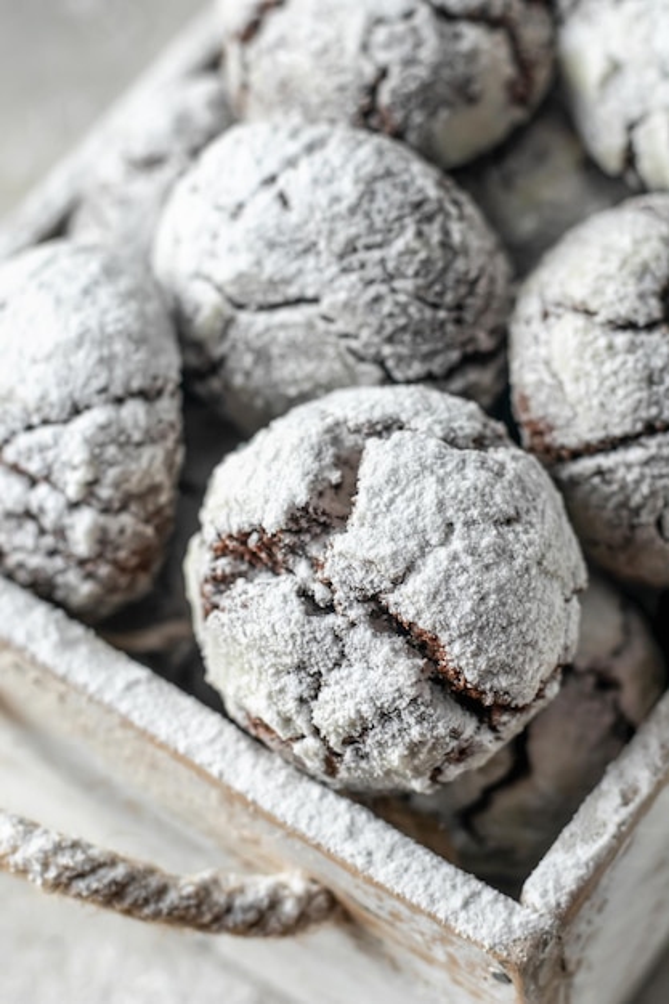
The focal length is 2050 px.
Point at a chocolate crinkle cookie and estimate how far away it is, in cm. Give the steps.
Pixel: (385, 586)
Endpoints: (350, 390), (421, 788)
Span in the image = sqrt((421 - 350)**2 + (788 - 390)**2) = 404 px
True span ~ 4.8 cm
Depth = focal length * true span / span in the image = 2050 * 4.8 / 404 = 24.4 cm
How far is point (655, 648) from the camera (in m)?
0.279
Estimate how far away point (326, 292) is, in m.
0.267
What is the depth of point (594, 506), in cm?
26.3
